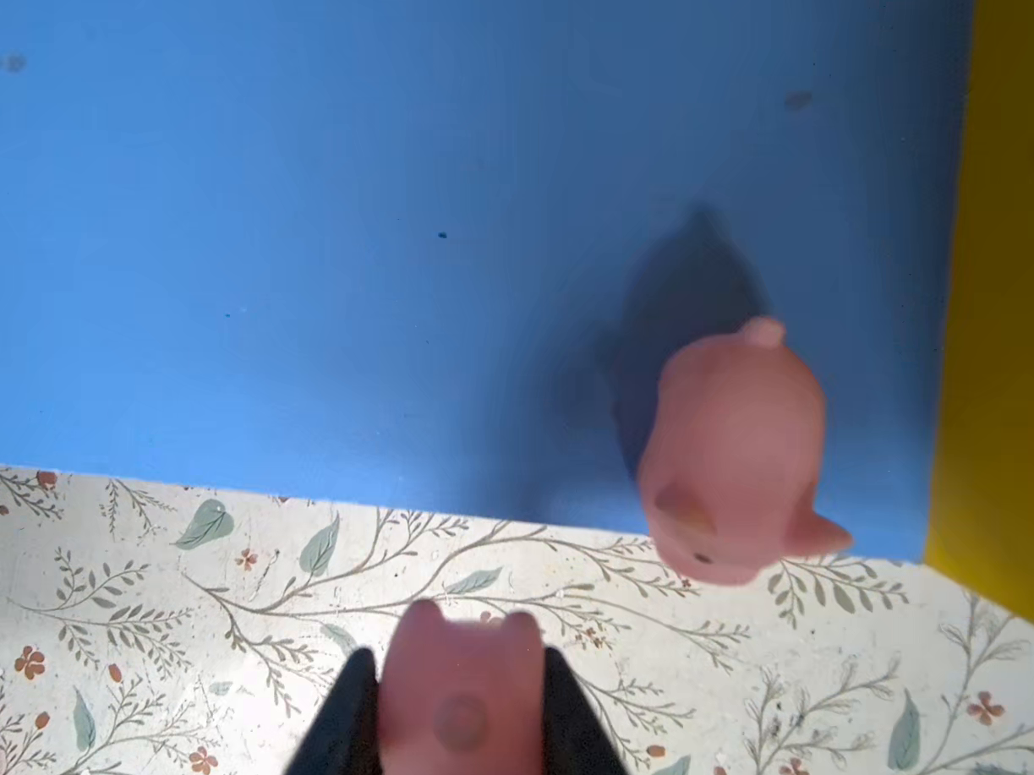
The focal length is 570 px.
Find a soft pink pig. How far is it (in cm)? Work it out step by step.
Position in the image: (462, 681)
Endpoints: (378, 736), (541, 738)
Span in pixels = √((541 − 378)² + (738 − 736)²) = 163 px
True span ≈ 2.2 cm
Depth = focal length × true span ÷ span in pixels = 570 × 2.2 ÷ 163 = 7.7 cm
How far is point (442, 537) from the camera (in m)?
0.279
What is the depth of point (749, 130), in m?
0.123
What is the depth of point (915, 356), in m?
0.121
